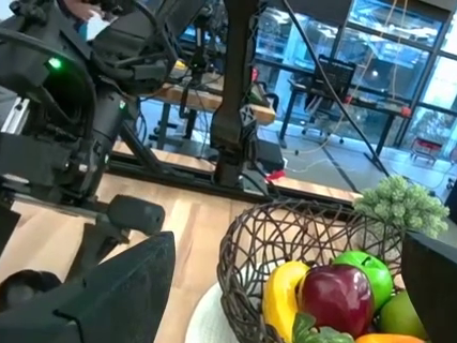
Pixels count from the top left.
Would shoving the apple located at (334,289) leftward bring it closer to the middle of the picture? yes
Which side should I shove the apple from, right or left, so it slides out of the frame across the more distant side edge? right
